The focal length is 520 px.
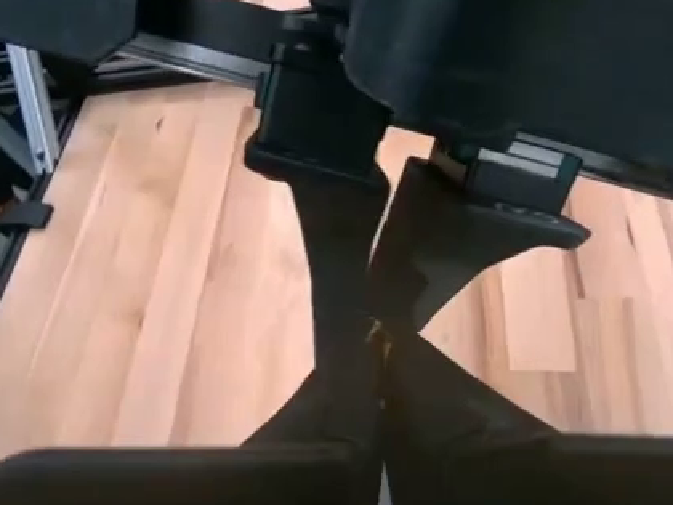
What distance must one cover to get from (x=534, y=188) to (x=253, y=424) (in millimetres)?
290

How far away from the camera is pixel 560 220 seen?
0.112 meters

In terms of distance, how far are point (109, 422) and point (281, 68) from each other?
354mm

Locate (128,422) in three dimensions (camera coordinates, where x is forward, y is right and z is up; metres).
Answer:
(0.372, -0.151, -0.123)

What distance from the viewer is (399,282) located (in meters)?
0.129

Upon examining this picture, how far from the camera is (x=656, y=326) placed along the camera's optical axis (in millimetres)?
337

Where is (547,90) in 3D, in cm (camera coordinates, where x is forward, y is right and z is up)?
(5.6, 2.3, 1.7)

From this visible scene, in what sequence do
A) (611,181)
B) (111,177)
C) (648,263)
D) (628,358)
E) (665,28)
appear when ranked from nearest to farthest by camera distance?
1. (665,28)
2. (611,181)
3. (628,358)
4. (648,263)
5. (111,177)

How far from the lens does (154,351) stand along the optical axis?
39.7 cm

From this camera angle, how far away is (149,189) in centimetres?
48.5

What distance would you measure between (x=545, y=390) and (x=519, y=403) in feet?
0.060

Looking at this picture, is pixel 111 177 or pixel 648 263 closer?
pixel 648 263

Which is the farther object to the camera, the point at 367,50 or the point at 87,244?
the point at 87,244

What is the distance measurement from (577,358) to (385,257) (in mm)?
255

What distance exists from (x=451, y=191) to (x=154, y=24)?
7.0 cm

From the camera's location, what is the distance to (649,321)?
340mm

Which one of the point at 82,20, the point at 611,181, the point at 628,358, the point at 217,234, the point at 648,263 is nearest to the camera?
the point at 82,20

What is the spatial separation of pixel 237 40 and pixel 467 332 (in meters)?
0.291

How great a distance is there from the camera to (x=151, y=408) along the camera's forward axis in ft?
1.227

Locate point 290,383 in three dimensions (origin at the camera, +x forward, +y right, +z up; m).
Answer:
(0.363, -0.032, -0.092)

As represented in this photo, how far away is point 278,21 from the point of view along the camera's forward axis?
0.108 m

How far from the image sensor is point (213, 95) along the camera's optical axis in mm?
536

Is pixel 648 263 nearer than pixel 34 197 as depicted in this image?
Yes
